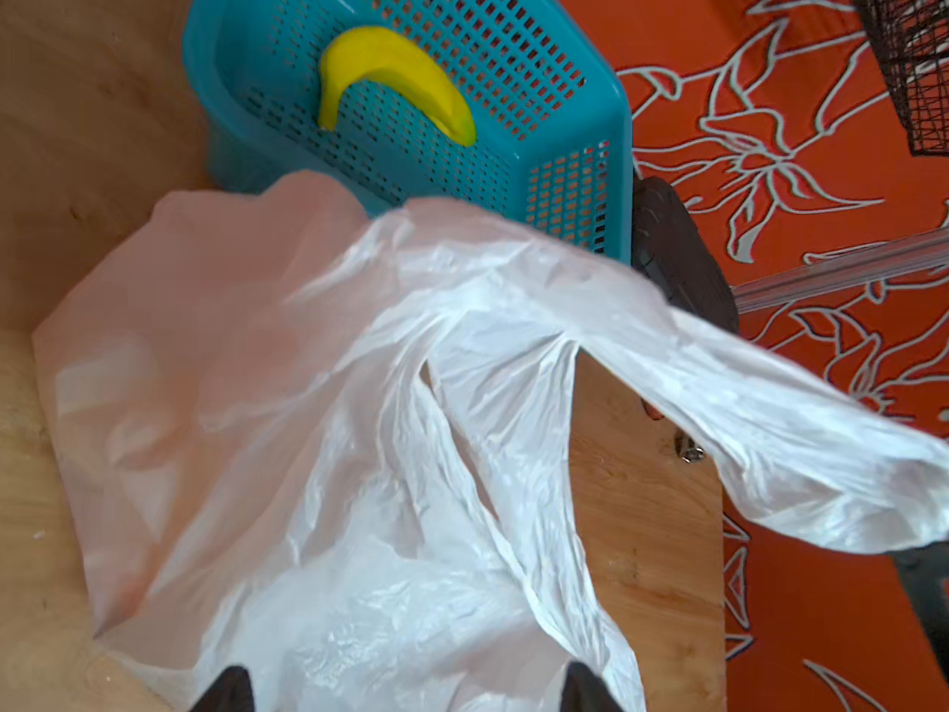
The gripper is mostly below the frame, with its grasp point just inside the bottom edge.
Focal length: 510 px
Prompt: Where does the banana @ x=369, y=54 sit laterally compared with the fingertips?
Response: Left by 0.019m

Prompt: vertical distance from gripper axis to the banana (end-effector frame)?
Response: Up by 0.135m

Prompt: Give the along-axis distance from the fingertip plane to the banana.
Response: 0.380m

